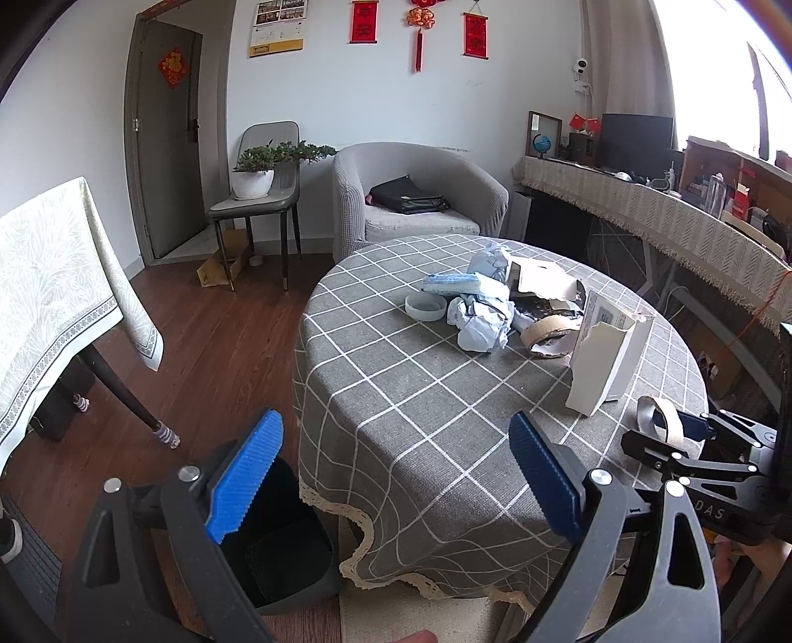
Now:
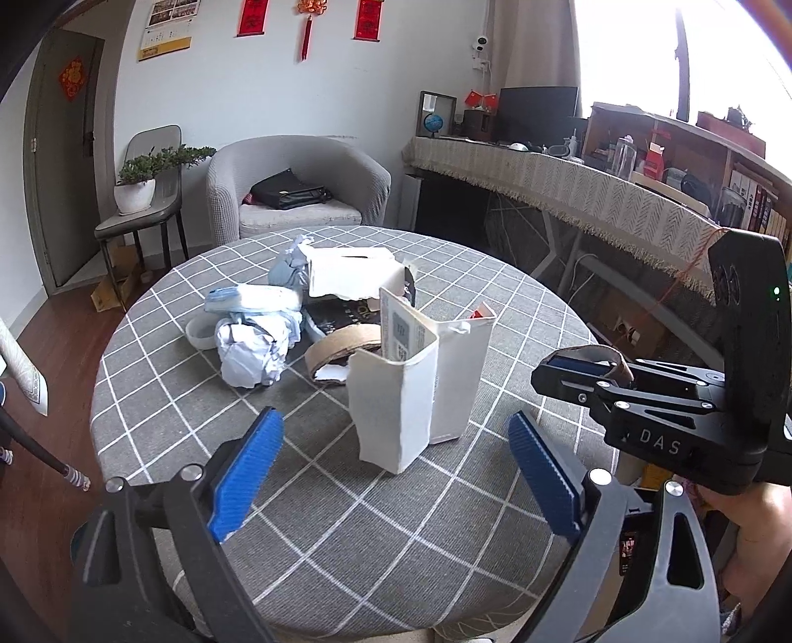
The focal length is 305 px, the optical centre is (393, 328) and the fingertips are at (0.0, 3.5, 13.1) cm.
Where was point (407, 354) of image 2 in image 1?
[623, 327]
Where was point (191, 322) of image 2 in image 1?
[408, 298]
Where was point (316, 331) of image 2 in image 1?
[523, 317]
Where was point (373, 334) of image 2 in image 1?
[569, 323]
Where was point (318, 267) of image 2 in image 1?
[524, 271]
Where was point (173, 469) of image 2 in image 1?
[428, 408]
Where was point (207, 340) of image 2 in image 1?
[432, 312]
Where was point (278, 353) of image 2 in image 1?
[507, 328]
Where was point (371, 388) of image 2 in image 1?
[599, 348]
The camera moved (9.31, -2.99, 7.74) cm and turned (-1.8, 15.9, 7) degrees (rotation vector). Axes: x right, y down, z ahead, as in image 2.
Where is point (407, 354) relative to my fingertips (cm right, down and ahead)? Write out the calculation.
In image 1: (623, 327)
Lens distortion: too large to triangulate
Depth by eye ≈ 14.5 cm
Right of the camera = (x - centre x) · depth / focal length = (407 - 393) · 14.5 / 305 = 0.7 cm
Down from the camera = (y - centre y) · depth / focal length = (354 - 328) · 14.5 / 305 = 1.2 cm
Offset = (right, down, depth) - fingertips = (0.7, 1.2, 14.5) - (0.0, 3.5, 13.1) = (0.7, -2.3, 1.4) cm
Between the fingers? no
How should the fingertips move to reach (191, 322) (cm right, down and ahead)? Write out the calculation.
In image 1: (408, 298)
Lens distortion: too large to triangulate
Depth by eye ≈ 20.9 cm
Right of the camera ≈ -16.4 cm
Down from the camera ≈ -0.5 cm
Offset = (right, down, depth) - fingertips = (-16.4, -0.5, 20.9) - (0.0, 3.5, 13.1) = (-16.4, -4.0, 7.8) cm
Between the fingers? no
